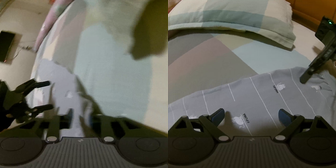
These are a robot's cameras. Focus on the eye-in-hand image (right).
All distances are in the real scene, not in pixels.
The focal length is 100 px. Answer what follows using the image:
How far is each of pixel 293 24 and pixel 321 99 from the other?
43.4 cm

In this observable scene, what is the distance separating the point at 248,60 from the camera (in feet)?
0.808

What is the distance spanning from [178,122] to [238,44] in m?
0.269

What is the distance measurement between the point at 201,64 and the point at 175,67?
0.105 m

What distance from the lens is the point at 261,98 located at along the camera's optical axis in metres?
0.191

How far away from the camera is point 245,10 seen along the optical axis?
23.6cm

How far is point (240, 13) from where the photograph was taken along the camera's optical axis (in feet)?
0.791

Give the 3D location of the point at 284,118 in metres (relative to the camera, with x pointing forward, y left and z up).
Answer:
(0.120, -0.045, -0.047)

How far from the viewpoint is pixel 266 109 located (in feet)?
0.585

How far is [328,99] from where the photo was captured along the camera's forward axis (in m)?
0.190

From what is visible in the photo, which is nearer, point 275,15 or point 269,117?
point 269,117

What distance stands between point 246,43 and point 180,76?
8.85 inches

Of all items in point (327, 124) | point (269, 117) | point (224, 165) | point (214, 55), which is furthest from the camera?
point (214, 55)

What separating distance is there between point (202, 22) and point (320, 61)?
39.4 centimetres

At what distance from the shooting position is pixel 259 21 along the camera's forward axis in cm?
24.6

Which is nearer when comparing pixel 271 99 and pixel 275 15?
pixel 271 99

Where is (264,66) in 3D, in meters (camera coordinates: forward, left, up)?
(0.236, -0.032, 0.043)

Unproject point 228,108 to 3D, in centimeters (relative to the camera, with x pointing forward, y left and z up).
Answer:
(17.8, 4.6, -4.7)

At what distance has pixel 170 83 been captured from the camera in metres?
0.204

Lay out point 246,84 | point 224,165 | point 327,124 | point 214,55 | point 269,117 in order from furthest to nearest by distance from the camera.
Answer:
point 214,55 > point 246,84 > point 269,117 > point 327,124 > point 224,165

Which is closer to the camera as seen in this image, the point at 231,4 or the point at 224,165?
the point at 224,165

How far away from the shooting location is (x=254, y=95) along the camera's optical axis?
0.636 ft

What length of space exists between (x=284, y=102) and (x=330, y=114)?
0.133 m
